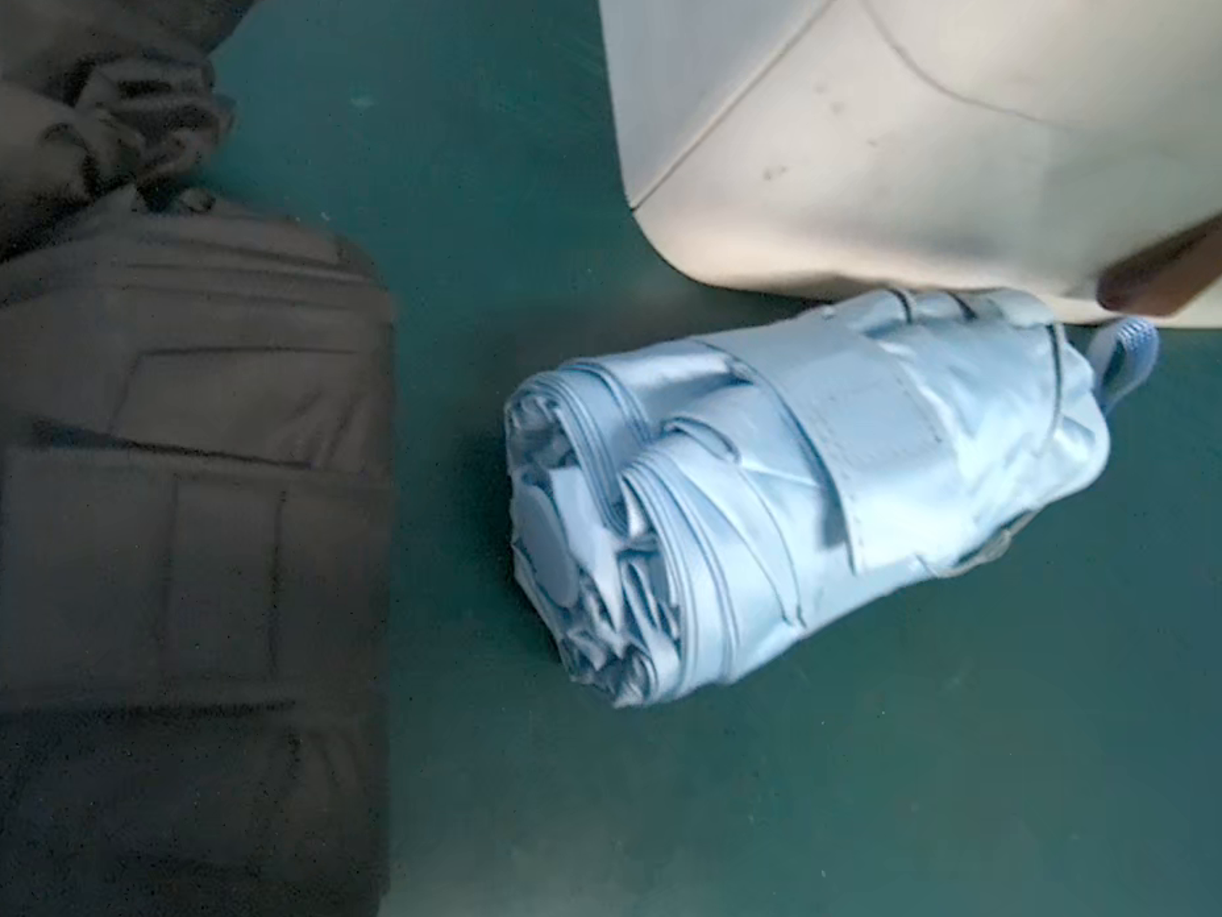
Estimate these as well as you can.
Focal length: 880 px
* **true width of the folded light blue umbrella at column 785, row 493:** 0.053 meters
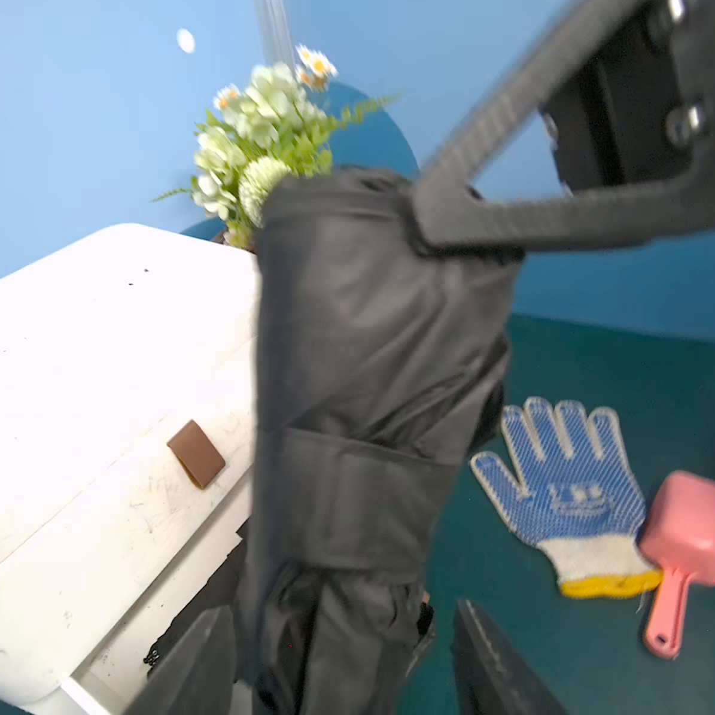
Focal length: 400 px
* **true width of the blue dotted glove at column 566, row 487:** 0.126 meters
